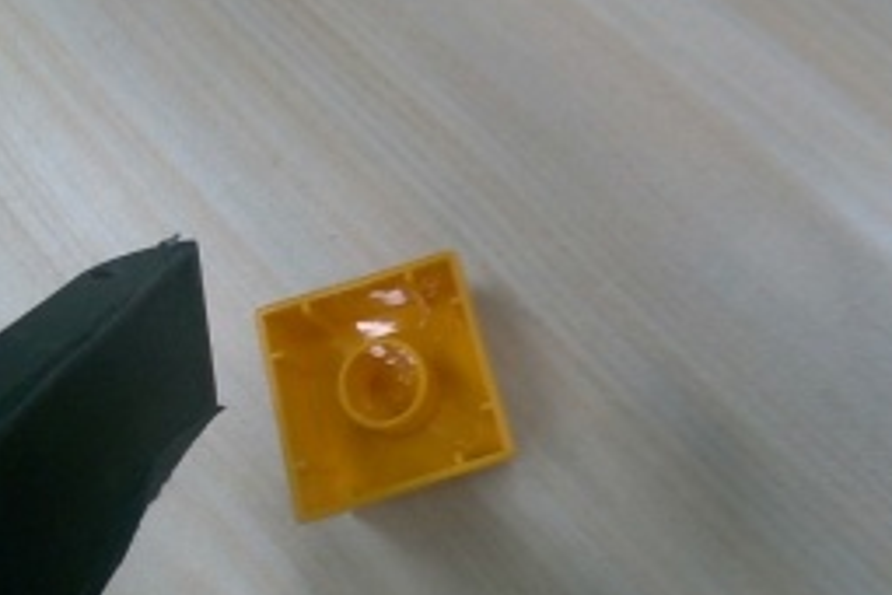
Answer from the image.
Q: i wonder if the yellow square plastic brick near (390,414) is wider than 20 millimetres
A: Yes
